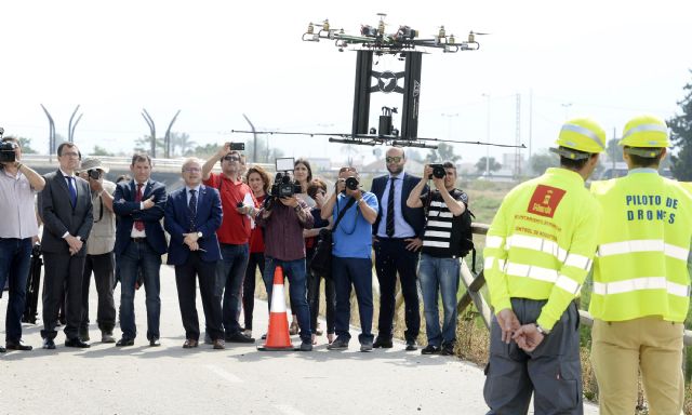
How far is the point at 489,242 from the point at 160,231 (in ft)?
23.7

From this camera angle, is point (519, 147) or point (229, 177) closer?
point (229, 177)

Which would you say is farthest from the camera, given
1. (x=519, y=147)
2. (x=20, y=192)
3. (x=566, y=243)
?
(x=519, y=147)

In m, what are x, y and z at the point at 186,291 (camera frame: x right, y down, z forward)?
(-1.60, 0.84, 13.05)

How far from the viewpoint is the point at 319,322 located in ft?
50.9

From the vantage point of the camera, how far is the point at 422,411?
30.8ft

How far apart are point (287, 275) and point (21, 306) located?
265 cm

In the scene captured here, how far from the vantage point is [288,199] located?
514 inches

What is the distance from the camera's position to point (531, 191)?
6.37 m

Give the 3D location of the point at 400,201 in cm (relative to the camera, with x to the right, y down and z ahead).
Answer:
(55, -6, 1316)

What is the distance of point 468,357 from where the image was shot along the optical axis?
40.9 feet

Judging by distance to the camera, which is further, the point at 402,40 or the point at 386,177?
the point at 402,40

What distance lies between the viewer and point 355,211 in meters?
13.1

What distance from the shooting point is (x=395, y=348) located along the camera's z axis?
1316cm

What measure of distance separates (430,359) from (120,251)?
10.9 ft

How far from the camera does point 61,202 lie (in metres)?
12.6

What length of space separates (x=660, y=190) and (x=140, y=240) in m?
7.36

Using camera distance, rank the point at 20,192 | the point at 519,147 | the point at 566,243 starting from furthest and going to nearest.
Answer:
1. the point at 519,147
2. the point at 20,192
3. the point at 566,243

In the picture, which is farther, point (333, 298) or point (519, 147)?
point (519, 147)

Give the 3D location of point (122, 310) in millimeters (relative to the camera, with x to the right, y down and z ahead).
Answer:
(-2221, 1027, 12953)

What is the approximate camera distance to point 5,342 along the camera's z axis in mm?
12289

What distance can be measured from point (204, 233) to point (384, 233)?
181 cm

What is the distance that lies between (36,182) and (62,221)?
46 cm
